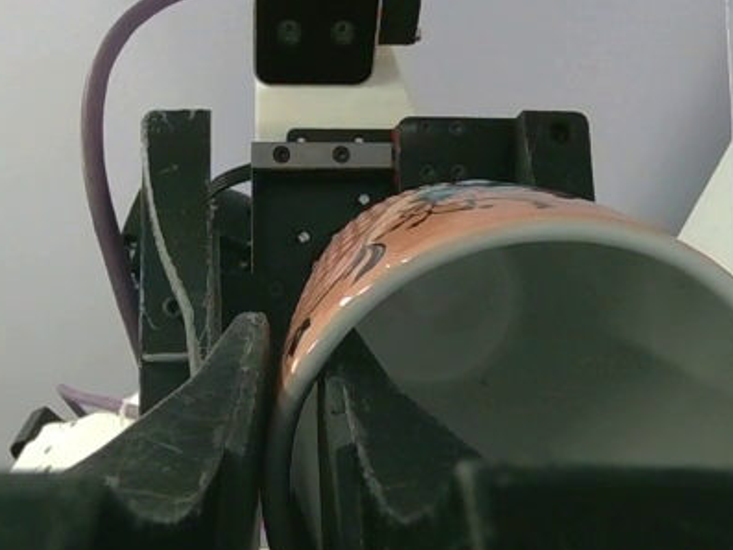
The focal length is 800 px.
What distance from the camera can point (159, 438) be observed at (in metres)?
0.087

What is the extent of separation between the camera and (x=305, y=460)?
0.397ft

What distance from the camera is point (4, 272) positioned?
76.5 cm

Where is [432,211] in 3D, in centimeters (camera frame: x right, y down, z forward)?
(1.1, -1.1, 13.4)

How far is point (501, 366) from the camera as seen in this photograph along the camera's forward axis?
7.44 inches

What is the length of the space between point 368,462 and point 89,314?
75.1cm

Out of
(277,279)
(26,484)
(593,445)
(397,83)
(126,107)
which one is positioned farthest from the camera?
(126,107)

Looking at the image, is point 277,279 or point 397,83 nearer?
point 277,279

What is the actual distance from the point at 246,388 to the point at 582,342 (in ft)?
0.300

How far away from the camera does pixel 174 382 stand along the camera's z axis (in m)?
0.231

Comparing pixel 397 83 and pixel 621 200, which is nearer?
pixel 397 83

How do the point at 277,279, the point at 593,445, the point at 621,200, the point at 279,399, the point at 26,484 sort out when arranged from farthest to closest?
the point at 621,200 > the point at 277,279 > the point at 593,445 > the point at 279,399 > the point at 26,484

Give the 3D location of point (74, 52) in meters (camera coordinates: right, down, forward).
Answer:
(-0.277, -0.212, 0.735)

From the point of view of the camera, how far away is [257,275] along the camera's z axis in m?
0.259

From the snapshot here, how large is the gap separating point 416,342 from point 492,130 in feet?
0.334

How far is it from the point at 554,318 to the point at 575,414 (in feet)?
0.068

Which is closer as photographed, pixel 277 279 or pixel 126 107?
pixel 277 279

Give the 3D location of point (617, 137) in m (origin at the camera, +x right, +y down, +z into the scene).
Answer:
(0.246, -0.136, 0.802)

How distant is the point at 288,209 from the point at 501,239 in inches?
6.50

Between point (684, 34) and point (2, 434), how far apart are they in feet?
2.574

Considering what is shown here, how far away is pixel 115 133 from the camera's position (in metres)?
0.753

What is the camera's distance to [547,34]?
2.550 feet

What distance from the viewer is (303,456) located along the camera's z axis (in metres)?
0.121
